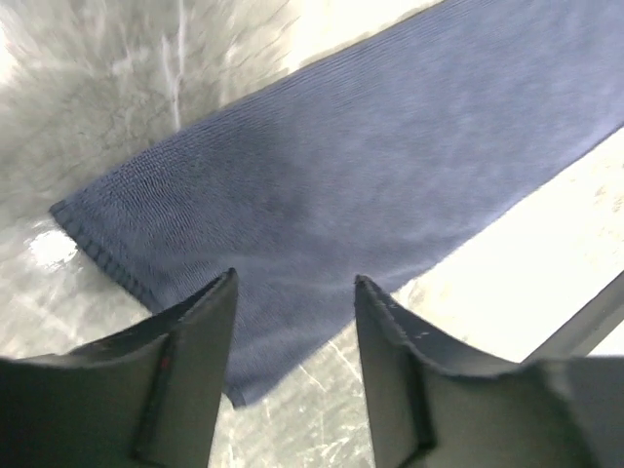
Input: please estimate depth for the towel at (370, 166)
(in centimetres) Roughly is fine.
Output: Close to 19 cm.
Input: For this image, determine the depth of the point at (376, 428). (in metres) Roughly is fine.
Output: The depth is 0.11 m.
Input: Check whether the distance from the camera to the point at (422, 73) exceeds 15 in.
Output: No
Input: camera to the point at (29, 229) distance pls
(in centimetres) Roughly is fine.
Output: Roughly 13 cm from the viewpoint.
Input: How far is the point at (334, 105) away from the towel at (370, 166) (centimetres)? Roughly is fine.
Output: Looks like 4 cm.
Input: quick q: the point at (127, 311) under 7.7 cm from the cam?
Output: No
